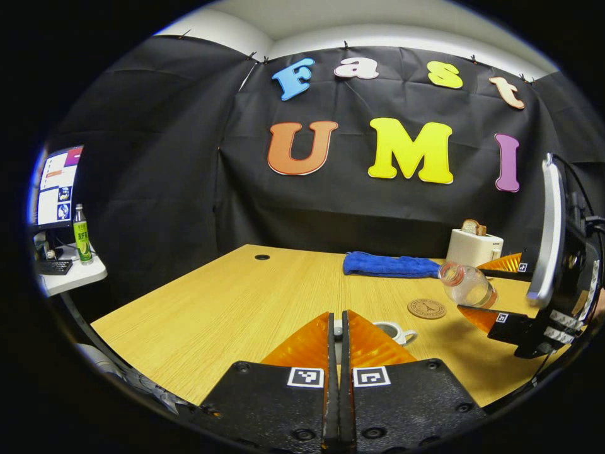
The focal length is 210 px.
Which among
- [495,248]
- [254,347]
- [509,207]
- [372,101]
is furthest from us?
[372,101]

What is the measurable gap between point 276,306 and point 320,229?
1.525 feet

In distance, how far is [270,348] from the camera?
0.785 feet

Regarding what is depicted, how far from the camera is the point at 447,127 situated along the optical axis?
0.583 meters

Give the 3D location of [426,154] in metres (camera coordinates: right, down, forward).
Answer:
(0.466, -0.333, 0.629)

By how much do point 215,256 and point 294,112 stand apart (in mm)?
855

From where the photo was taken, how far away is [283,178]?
32.31 inches

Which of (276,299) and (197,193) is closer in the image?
(276,299)

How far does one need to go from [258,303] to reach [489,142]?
1070 mm

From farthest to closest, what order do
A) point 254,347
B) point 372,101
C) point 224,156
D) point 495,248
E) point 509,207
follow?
point 224,156, point 372,101, point 509,207, point 495,248, point 254,347

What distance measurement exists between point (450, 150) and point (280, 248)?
85.4 centimetres

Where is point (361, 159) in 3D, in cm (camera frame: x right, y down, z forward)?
(22.2, -30.3, 72.7)

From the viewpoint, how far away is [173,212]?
709 mm

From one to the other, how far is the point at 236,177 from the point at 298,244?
0.448 meters

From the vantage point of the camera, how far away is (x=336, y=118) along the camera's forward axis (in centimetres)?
76.5

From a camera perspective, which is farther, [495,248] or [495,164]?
[495,164]

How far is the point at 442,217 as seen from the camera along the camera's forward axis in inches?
24.40

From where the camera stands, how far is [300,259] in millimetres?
681

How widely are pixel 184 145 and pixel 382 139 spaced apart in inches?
32.47

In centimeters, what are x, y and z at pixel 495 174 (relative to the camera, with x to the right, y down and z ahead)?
(77.1, -26.4, 51.1)

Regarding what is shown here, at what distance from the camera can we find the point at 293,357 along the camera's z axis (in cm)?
8.1

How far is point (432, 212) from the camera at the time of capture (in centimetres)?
63.3

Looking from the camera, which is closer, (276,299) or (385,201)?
(276,299)
